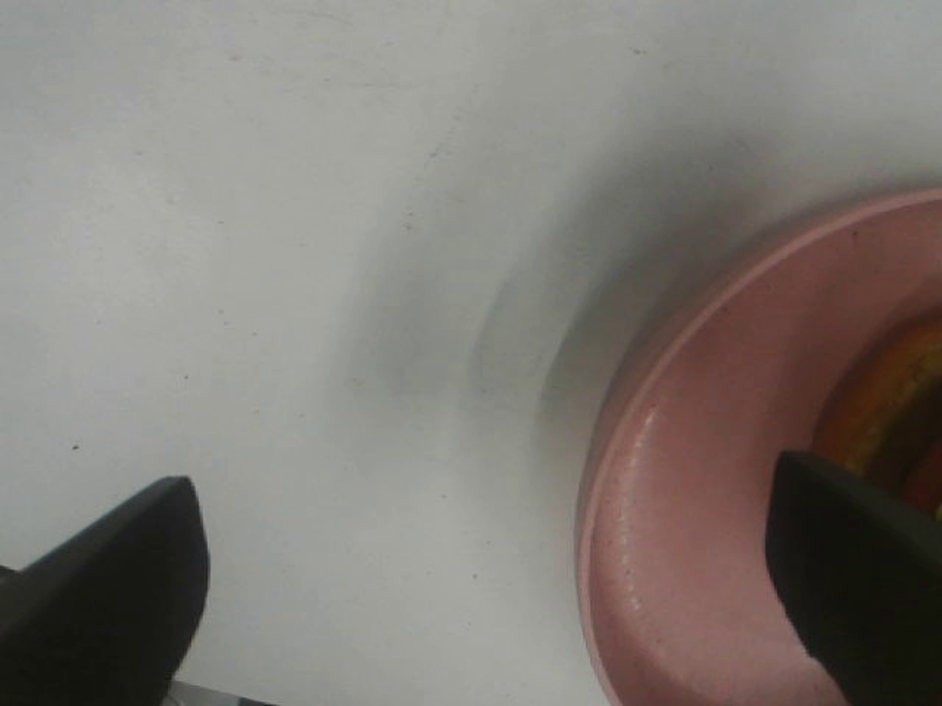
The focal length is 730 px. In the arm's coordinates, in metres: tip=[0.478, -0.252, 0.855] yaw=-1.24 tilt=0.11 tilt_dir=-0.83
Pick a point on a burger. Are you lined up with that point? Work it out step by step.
Burger: pixel (895, 386)
Where the gripper would land: (433, 330)
Offset right in the picture ≈ 0.132 m
Offset up in the picture ≈ -0.014 m
Picture right, in the arm's axes = (cos(yaw), sin(yaw)) = (cos(-1.24), sin(-1.24)) = (0.325, -0.946)
Picture up, in the arm's axes = (-sin(yaw), cos(yaw)) = (0.946, 0.325)
Move = offset right × picture right + offset up × picture up = 0.132 × (0.325, -0.946) + (-0.014) × (0.946, 0.325) = (0.030, -0.129) m
Goal = tip + move = (0.478, -0.252) + (0.030, -0.129) = (0.508, -0.381) m
Distance to move = √(0.030² + (-0.129)²) = 0.132 m
Lined up (within 0.02 m)? 0.132 ≥ 0.02, so no
